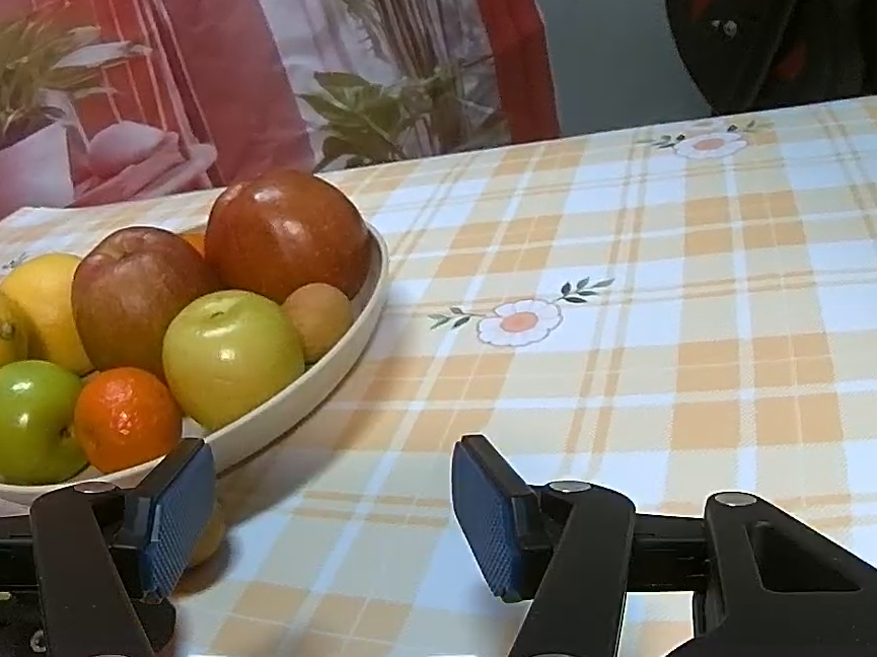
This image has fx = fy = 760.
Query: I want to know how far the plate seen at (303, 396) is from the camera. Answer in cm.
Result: Close to 23.2 cm.
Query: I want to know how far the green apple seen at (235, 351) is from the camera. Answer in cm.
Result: Close to 23.3 cm.
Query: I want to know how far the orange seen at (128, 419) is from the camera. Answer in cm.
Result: Close to 23.1 cm.
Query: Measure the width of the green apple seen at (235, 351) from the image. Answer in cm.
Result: Around 4.4 cm, I'd say.
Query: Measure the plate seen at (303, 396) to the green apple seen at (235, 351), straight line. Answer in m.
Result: Somewhere around 0.025 m.
